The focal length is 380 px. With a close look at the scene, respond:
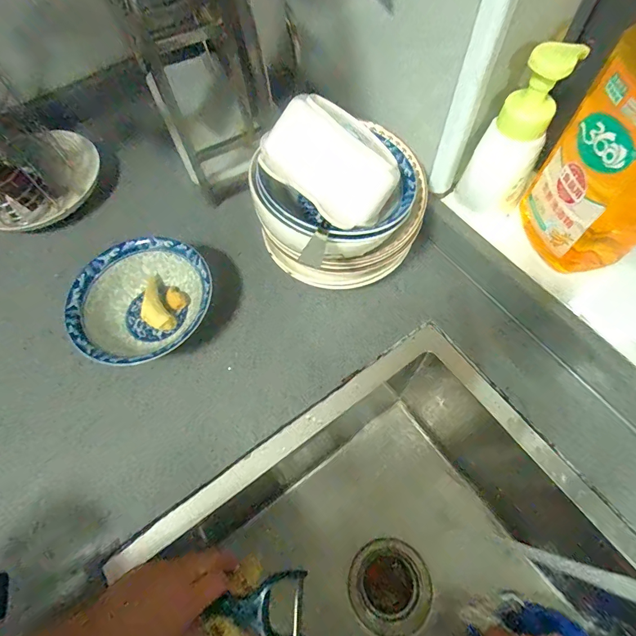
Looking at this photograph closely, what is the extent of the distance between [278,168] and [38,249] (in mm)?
402

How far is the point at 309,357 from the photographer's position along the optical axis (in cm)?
43.4

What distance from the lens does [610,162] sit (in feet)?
0.985

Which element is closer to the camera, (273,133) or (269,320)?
(273,133)

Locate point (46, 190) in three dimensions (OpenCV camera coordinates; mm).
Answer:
(-363, -170, 511)

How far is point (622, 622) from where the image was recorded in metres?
0.420

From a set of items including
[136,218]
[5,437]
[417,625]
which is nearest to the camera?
[5,437]

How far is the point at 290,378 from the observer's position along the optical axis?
0.423 meters

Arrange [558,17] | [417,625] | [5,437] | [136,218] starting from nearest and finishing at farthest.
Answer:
[558,17] → [5,437] → [417,625] → [136,218]

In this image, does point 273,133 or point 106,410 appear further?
point 106,410

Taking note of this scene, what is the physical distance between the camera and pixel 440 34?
338 millimetres

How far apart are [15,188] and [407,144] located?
0.484m

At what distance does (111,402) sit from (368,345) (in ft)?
0.954

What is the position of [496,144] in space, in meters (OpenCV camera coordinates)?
(0.176, -0.171, 0.378)

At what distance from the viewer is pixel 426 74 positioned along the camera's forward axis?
0.381 m

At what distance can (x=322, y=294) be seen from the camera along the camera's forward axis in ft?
1.511

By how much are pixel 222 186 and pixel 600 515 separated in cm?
56.6

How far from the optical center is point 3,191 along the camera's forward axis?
47.6cm

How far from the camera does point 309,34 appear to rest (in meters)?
0.452

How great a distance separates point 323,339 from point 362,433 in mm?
225

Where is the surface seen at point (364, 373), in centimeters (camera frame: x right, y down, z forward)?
(5.1, 6.1, 41.8)

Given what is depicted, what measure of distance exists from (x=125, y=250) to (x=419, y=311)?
350 millimetres

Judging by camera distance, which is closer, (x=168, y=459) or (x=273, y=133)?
(x=273, y=133)
